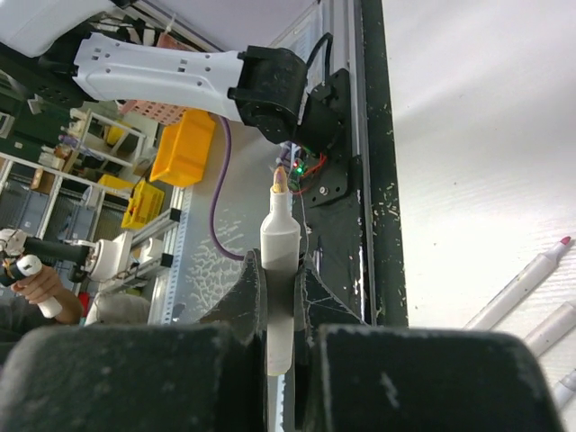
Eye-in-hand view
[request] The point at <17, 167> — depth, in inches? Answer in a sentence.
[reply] The point at <17, 167> lies at roughly 123.5 inches from the camera.
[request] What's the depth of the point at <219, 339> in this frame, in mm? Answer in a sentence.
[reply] Relative to the camera, the point at <219, 339> sits at a depth of 34 millimeters.
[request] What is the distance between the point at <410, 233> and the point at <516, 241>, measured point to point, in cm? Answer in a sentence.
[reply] The segment joining the point at <410, 233> and the point at <516, 241> has a length of 9.2 centimeters.
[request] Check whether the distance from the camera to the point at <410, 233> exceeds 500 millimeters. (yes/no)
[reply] No.
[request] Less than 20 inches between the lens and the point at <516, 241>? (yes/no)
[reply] Yes.
